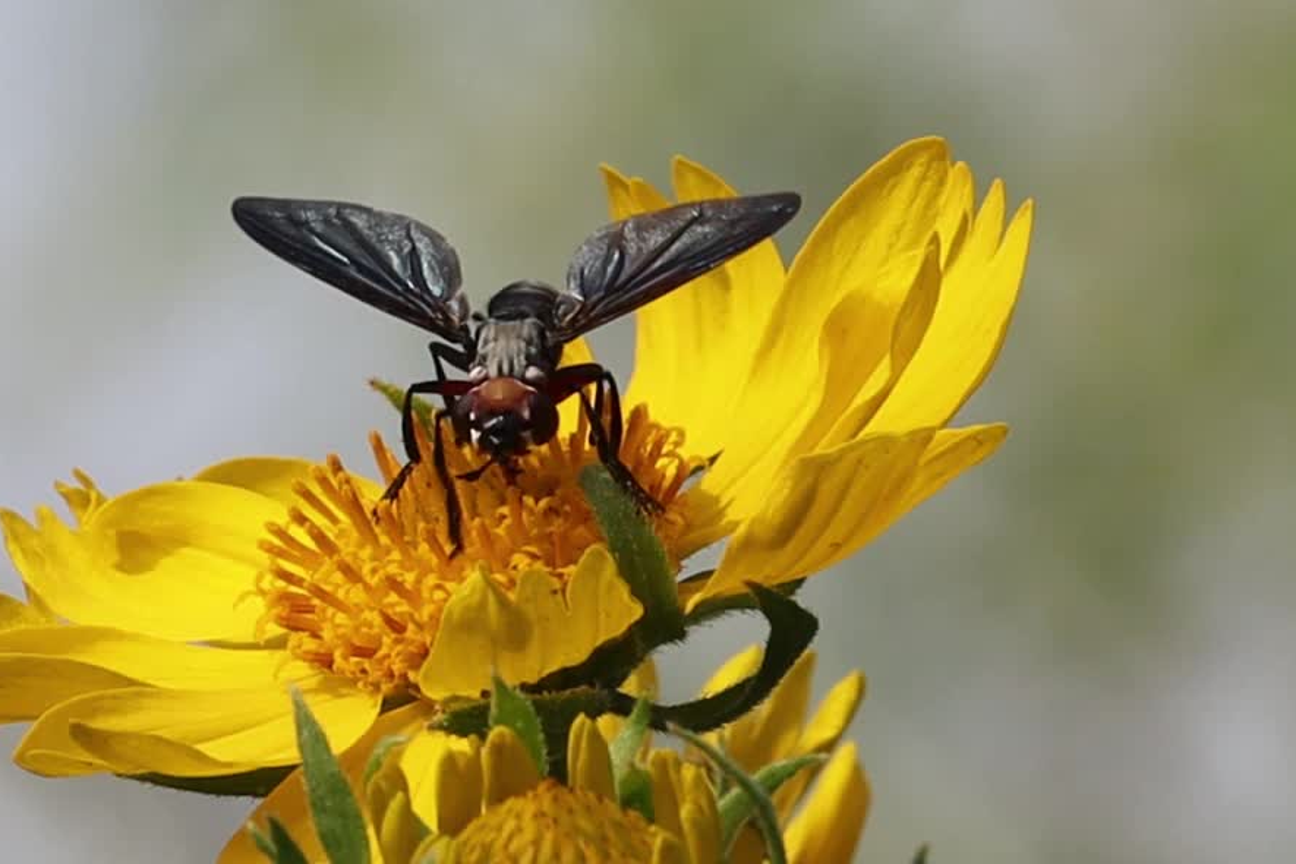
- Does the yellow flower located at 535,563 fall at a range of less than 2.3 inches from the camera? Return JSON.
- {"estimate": false}
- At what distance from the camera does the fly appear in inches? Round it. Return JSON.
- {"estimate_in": 5}
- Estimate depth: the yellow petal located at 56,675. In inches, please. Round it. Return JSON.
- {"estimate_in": 4}
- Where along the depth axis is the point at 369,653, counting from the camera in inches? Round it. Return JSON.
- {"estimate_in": 4}
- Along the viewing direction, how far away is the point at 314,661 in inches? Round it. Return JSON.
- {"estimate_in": 4}
